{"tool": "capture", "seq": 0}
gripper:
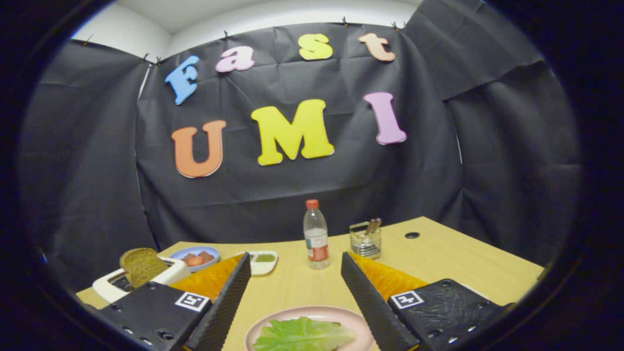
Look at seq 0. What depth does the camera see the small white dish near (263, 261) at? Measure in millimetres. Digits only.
539
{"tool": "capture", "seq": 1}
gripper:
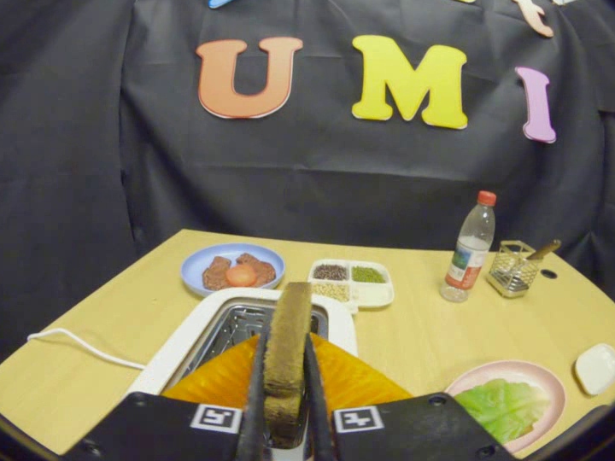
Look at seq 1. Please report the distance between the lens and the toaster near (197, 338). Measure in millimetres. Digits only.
149
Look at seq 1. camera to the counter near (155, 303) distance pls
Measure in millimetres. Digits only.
416
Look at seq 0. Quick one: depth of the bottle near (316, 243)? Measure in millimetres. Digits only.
477
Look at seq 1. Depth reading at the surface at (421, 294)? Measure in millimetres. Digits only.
488
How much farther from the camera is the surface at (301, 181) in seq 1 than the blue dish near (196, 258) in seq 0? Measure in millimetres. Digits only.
258
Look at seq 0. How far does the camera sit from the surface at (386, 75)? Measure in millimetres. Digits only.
853
